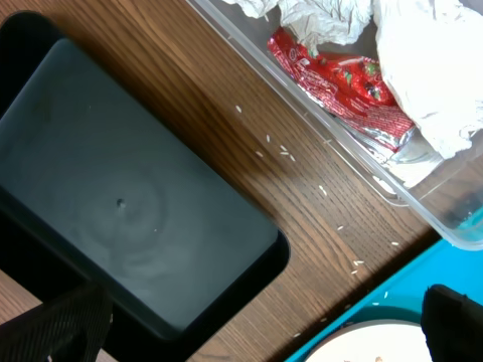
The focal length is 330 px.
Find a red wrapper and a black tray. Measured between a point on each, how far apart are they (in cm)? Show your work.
Red wrapper: at (339, 78), depth ≈ 23.5 cm
Black tray: at (43, 267), depth ≈ 29.8 cm
Difference in the image plane ≈ 30.0 cm
Depth difference = 29.8 - 23.5 = 6.3 cm
Total distance = √(difference in the image plane² + depth difference²) = √(30.0² + 6.3²) = 30.7 cm
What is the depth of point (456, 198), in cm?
27.8
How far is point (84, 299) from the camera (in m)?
0.082
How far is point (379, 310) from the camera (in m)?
0.303
